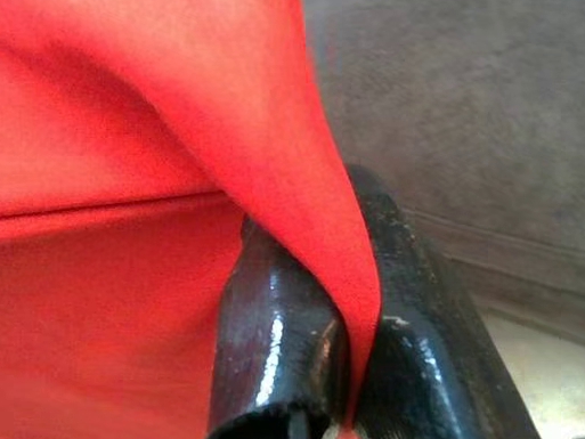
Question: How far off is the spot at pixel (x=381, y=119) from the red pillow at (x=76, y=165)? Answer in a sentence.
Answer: The direct distance between the red pillow at (x=76, y=165) and the spot at pixel (x=381, y=119) works out to 0.293 metres.

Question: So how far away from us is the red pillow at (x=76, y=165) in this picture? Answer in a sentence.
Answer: The depth of the red pillow at (x=76, y=165) is 0.078 metres.

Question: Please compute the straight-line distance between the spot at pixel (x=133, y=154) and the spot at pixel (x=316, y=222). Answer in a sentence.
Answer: The spot at pixel (x=316, y=222) lies at a distance from the spot at pixel (x=133, y=154) of about 0.038 metres.

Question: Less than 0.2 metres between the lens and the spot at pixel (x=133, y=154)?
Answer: yes

